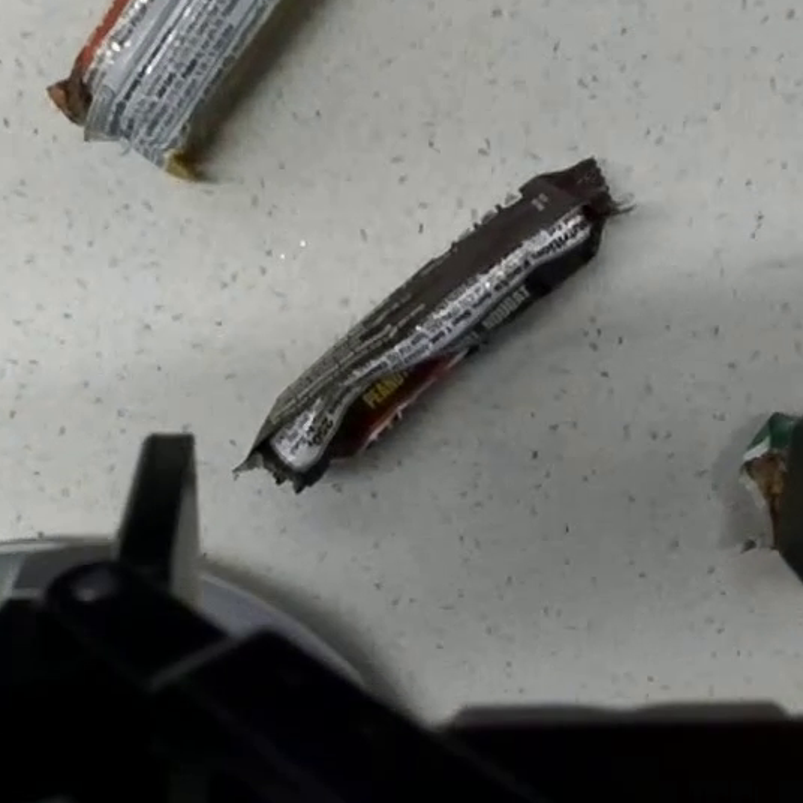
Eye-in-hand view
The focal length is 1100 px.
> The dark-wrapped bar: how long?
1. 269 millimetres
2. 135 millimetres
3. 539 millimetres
2
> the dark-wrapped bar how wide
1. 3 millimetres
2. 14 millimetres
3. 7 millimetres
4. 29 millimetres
4
